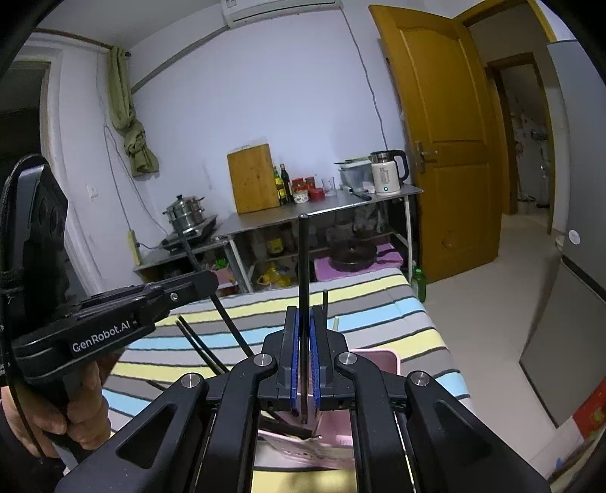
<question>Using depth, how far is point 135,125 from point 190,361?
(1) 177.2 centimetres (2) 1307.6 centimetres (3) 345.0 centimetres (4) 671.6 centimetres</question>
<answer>1</answer>
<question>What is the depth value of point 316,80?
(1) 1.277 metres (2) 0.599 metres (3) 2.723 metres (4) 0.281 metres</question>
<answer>1</answer>
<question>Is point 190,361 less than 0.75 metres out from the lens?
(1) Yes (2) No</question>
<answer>1</answer>
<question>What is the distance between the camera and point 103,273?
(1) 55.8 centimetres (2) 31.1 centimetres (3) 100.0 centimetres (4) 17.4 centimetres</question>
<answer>3</answer>
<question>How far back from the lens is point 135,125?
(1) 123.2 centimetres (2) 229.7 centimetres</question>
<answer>1</answer>
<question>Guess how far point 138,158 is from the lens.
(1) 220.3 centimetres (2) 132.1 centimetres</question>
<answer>2</answer>
